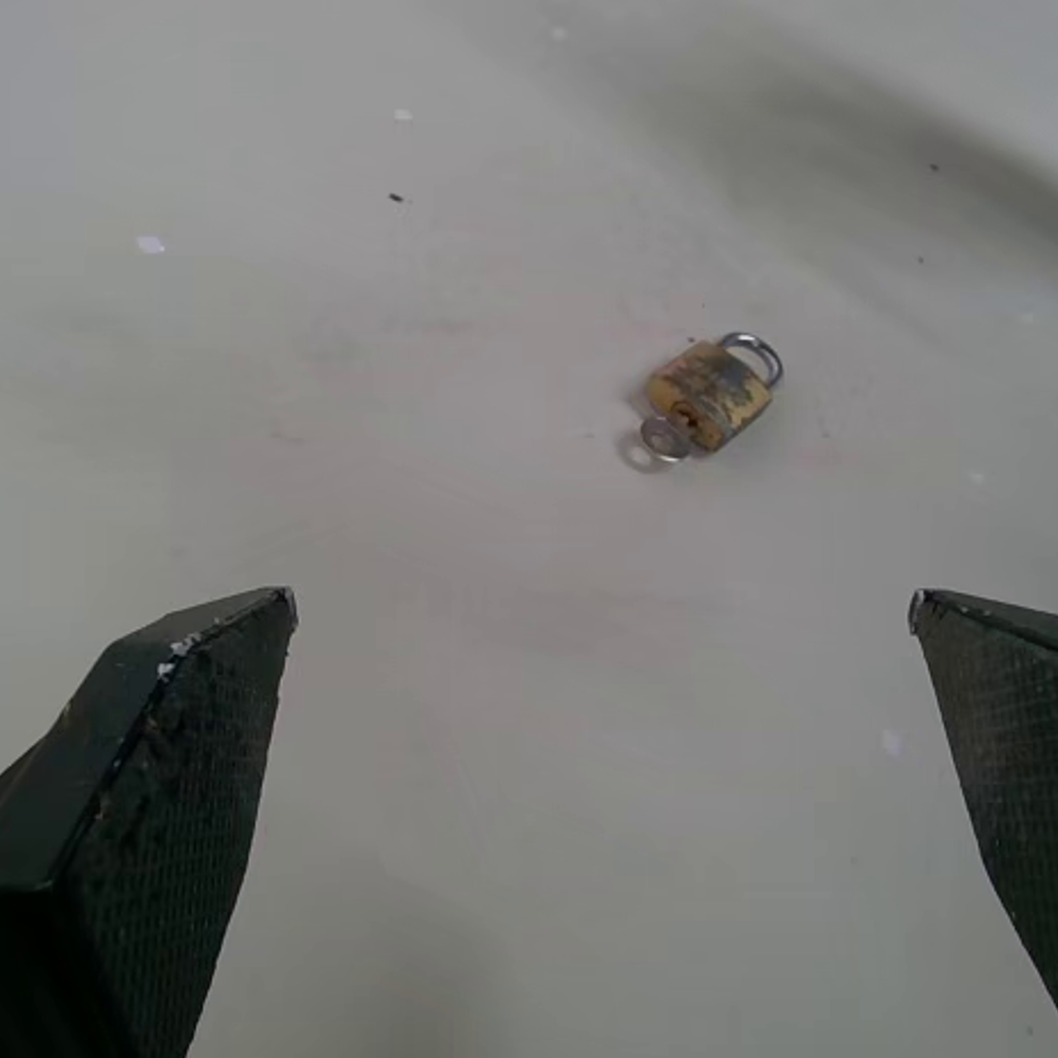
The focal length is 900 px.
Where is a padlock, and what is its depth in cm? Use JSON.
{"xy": [707, 393], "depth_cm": 20.7}
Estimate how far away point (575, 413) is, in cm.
20.4
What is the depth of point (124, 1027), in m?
0.062
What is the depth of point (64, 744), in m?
0.064
